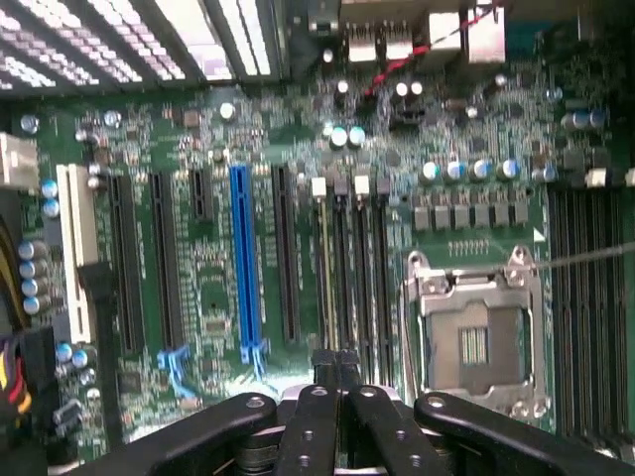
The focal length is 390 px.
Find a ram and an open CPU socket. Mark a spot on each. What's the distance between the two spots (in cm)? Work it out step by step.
Ram: pixel (326, 267), depth ≈ 20.2 cm
Open CPU socket: pixel (476, 337), depth ≈ 20.4 cm
Difference in the image plane ≈ 8.7 cm
Depth difference = 20.4 - 20.2 = 0.2 cm
Total distance = √(difference in the image plane² + depth difference²) = √(8.7² + 0.2²) = 8.7 cm
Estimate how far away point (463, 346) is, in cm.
20.4
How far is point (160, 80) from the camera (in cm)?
18.7
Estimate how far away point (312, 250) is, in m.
0.203
